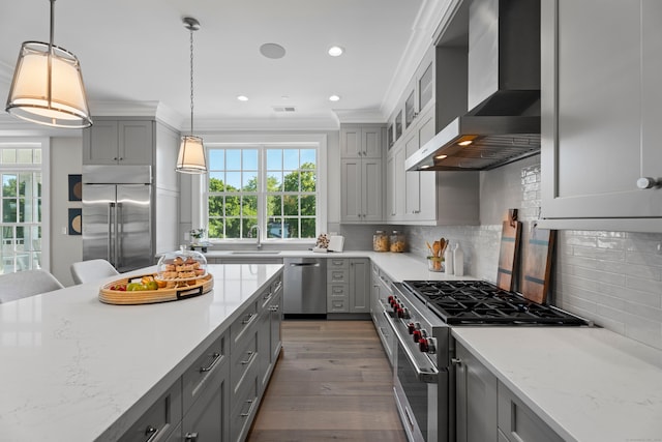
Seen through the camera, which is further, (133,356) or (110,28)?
(110,28)

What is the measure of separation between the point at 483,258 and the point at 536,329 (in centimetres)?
118

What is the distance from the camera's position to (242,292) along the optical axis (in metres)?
1.95

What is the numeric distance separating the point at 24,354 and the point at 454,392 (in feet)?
4.88

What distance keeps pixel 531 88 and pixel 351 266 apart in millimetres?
3115

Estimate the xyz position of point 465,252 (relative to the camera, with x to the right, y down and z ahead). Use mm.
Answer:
(1105, 254, 2791)

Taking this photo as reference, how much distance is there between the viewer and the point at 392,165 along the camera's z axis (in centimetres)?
425

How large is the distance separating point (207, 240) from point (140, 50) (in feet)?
8.71

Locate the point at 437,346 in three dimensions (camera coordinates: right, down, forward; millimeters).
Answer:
(424, 501, 1363)

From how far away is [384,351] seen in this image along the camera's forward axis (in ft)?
10.8

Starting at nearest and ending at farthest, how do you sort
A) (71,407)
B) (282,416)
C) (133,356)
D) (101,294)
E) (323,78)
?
(71,407)
(133,356)
(101,294)
(282,416)
(323,78)

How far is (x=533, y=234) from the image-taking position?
183 cm

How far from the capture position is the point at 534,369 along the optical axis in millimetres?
982

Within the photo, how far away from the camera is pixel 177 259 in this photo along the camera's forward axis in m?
2.11

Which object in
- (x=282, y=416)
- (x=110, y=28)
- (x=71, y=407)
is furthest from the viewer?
(x=110, y=28)

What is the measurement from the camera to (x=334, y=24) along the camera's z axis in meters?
2.62

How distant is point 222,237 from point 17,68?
377 centimetres

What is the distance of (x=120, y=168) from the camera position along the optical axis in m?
4.36

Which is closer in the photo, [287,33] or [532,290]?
[532,290]

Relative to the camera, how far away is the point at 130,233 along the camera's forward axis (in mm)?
4320

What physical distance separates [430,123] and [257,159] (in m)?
3.22

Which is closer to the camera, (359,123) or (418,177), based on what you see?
(418,177)

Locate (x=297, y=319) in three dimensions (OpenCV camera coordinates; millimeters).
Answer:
(-436, 1274, 4418)
